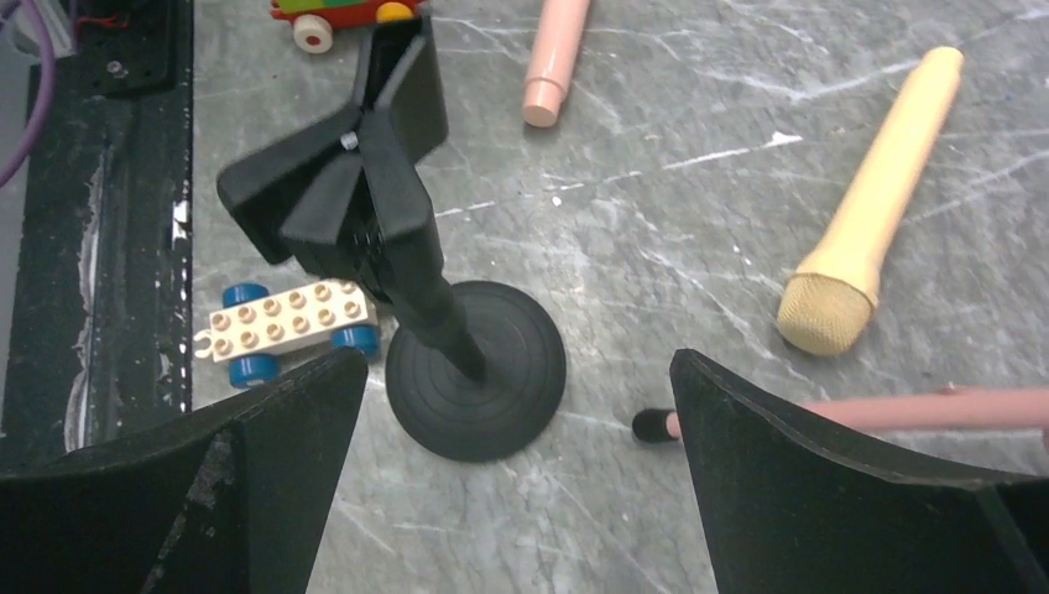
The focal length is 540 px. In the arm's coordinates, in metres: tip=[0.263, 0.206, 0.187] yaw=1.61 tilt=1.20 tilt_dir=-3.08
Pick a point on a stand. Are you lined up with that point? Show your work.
Stand: pixel (325, 198)
Where the gripper would land if lowered vertically: (543, 423)
Error right in the picture ≈ -0.040 m
Error up in the picture ≈ 0.031 m
Picture right, in the arm's axes = (cos(yaw), sin(yaw)) = (cos(1.61), sin(1.61)) = (-0.039, 0.999)
Picture up, in the arm's axes = (-sin(yaw), cos(yaw)) = (-0.999, -0.039)
Move = error right * picture right + error up * picture up = -0.040 * (-0.039, 0.999) + 0.031 * (-0.999, -0.039) = (-0.029, -0.041) m
Goal = tip + move = (0.263, 0.206) + (-0.029, -0.041) = (0.234, 0.165) m
Distance to move = sqrt((-0.029)^2 + (-0.041)^2) = 0.050 m
Lined up (within 0.02 m)? 0.050 >= 0.02, so no
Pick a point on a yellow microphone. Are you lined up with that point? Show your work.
Yellow microphone: pixel (828, 303)
Where the gripper would land if lowered vertically: (543, 423)
Error right in the picture ≈ 0.155 m
Error up in the picture ≈ 0.060 m
Picture right, in the arm's axes = (cos(yaw), sin(yaw)) = (cos(1.61), sin(1.61)) = (-0.039, 0.999)
Picture up, in the arm's axes = (-sin(yaw), cos(yaw)) = (-0.999, -0.039)
Move = error right * picture right + error up * picture up = 0.155 * (-0.039, 0.999) + 0.060 * (-0.999, -0.039) = (-0.066, 0.153) m
Goal = tip + move = (0.263, 0.206) + (-0.066, 0.153) = (0.197, 0.359) m
Distance to move = sqrt((-0.066)^2 + 0.153^2) = 0.167 m
Lined up (within 0.02 m)? 0.167 >= 0.02, so no
